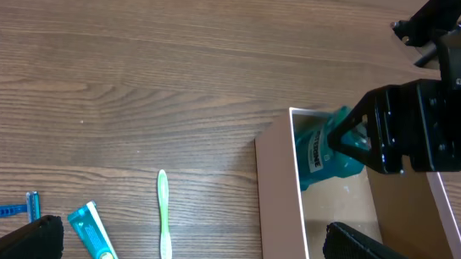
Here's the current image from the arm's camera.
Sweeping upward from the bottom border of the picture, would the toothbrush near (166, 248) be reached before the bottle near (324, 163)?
yes

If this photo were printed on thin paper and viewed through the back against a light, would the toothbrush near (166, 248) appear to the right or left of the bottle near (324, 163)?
right

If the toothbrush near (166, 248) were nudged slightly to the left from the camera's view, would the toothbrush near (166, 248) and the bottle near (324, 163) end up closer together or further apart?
further apart

